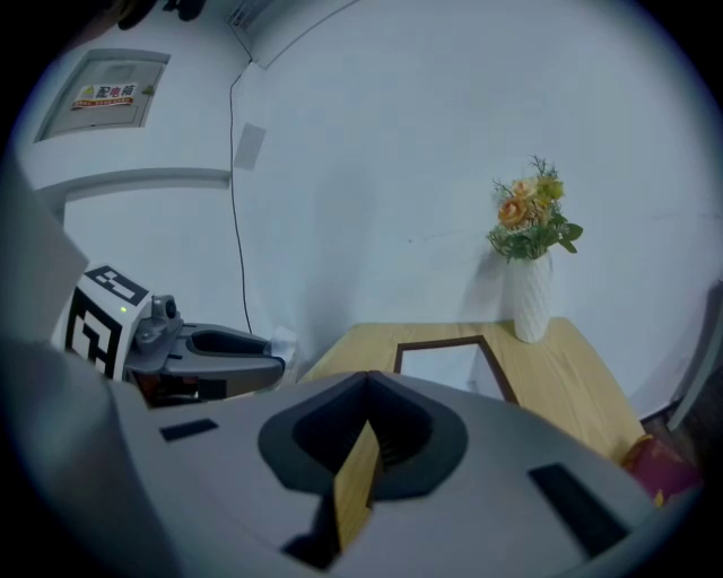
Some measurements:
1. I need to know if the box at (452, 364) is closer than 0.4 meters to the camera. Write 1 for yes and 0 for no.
1
